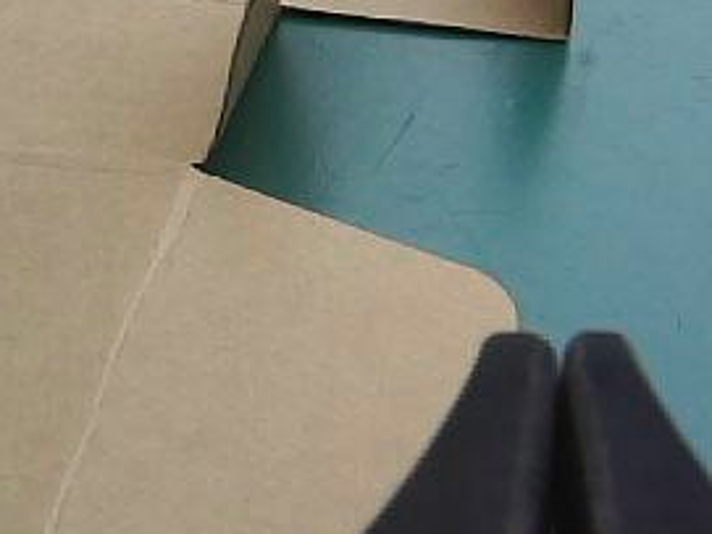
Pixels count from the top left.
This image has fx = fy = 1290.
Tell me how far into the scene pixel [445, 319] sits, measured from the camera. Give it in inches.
The camera is 13.7 in from pixel [445, 319].
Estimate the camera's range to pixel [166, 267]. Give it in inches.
The depth is 14.5 in.
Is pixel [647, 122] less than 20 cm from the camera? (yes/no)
No
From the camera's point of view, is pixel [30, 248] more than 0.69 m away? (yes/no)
No
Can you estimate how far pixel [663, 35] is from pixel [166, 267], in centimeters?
They're about 19.8 cm apart.
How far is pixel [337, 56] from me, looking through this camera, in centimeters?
That's 44.2 cm.
